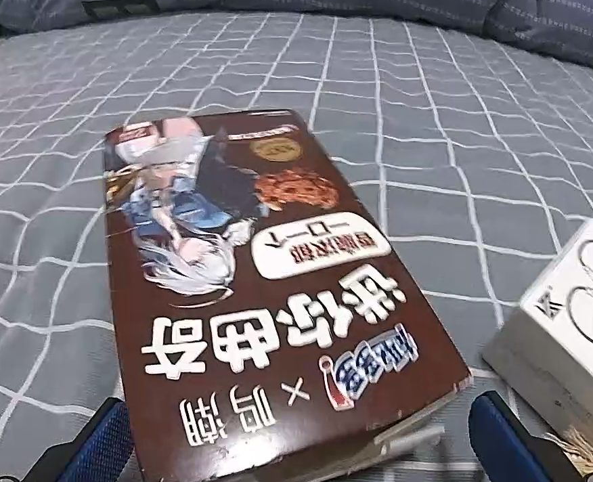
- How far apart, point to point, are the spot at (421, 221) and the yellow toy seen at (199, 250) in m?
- not in frame
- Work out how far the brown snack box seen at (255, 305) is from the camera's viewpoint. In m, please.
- roughly 0.113 m
